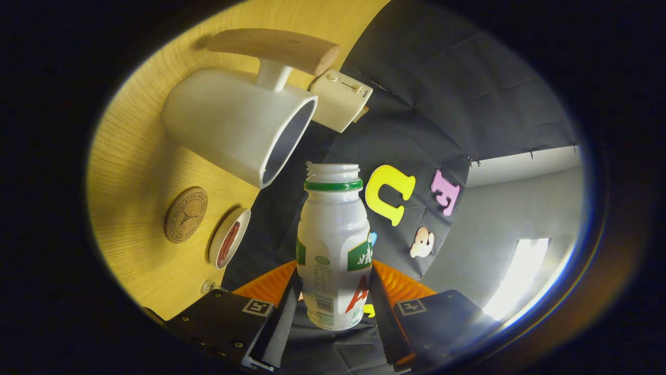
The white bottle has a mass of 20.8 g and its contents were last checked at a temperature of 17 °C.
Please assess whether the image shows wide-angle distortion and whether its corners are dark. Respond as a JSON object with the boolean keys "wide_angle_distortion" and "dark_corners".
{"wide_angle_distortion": true, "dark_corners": true}
Okay, the white cup located at (234, 122) versus the white bottle located at (333, 250): which one's closer to the camera?
Pretty sure it's the white cup.
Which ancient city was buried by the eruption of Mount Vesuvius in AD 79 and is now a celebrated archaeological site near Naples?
Pompeii
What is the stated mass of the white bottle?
The stated mass of the white bottle is 20.8 g.
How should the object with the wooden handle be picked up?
Grasp it firmly by its handle.
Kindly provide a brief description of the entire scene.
A gripper with orange parts is positioned around a white bottle with a green ring at its neck. A white vessel with a wooden handle and round coaster-like discs rest on a light wood surface, while colourful letters lie on a black covering. A bright light is visible on the grey area at the right.
